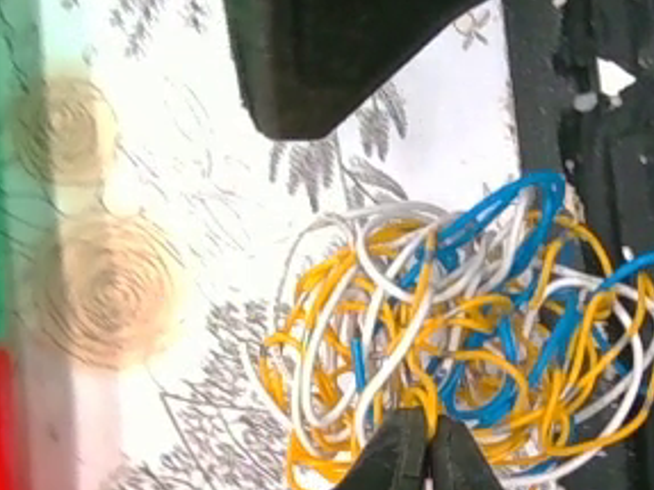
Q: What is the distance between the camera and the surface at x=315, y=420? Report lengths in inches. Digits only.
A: 6.8
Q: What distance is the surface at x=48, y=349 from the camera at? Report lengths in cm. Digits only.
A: 23.4
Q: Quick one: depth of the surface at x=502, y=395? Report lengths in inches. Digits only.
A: 6.4
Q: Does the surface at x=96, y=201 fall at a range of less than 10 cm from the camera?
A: no
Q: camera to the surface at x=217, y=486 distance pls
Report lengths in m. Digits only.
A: 0.230
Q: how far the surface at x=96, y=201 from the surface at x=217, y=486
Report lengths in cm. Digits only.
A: 7.8
